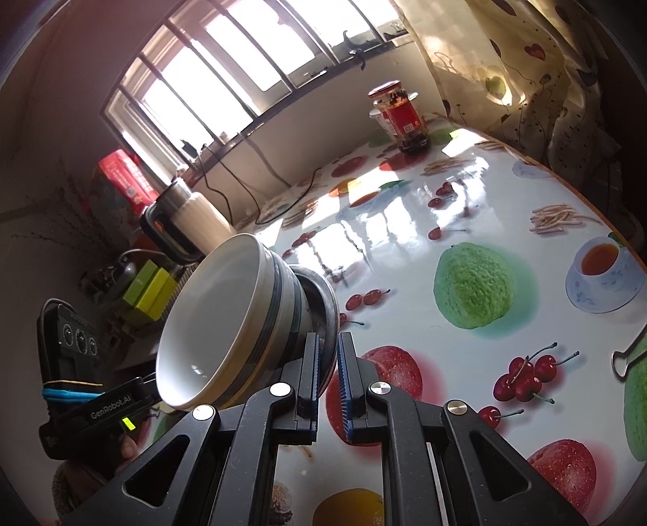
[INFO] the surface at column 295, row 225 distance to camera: 46 cm
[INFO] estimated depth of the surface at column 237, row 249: 16 cm
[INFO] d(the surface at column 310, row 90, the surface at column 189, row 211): 44 cm
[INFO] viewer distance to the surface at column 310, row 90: 52 cm
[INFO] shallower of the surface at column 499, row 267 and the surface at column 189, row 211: the surface at column 499, row 267
